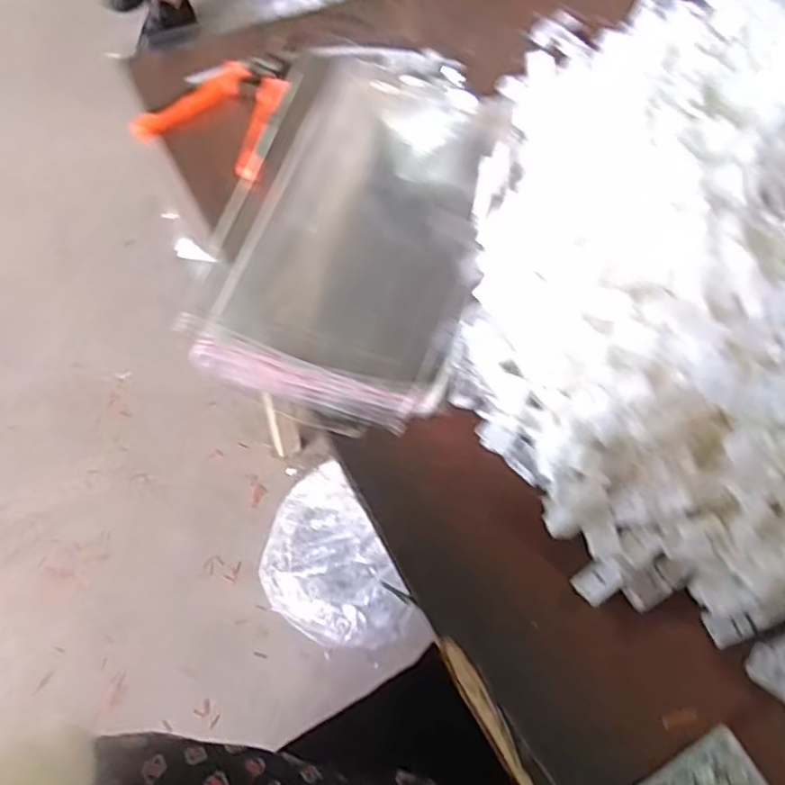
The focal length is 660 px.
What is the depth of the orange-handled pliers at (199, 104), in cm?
63.5
